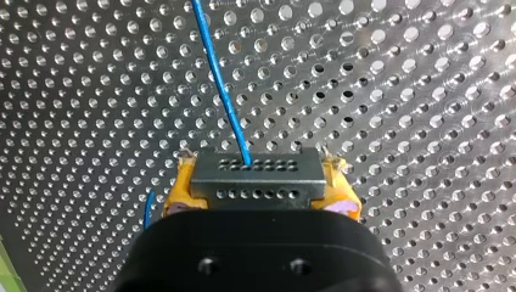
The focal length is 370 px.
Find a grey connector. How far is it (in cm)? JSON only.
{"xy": [256, 172], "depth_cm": 11.8}
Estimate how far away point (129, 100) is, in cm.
31.5
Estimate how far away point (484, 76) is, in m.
0.234
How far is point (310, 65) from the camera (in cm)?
25.7
